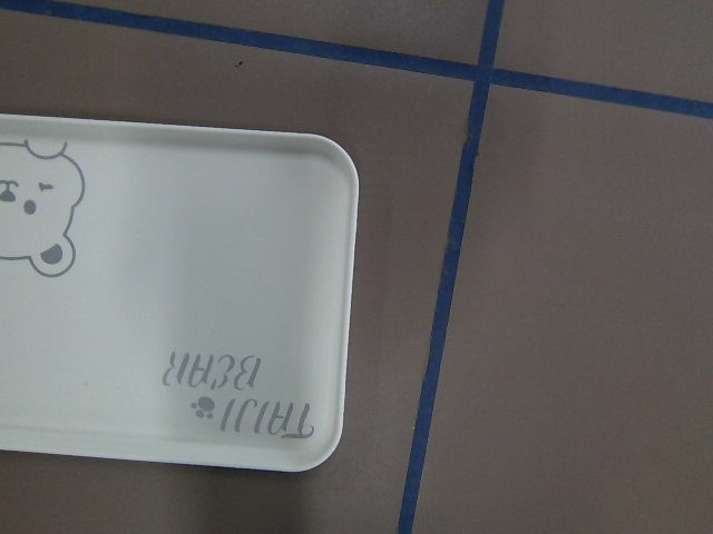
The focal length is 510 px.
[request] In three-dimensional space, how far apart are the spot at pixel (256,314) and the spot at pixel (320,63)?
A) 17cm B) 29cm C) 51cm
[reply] A
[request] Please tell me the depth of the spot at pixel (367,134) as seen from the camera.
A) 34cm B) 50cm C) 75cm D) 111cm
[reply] A
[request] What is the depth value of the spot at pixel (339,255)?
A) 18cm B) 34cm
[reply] B
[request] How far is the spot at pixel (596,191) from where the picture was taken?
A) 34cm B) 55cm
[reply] A
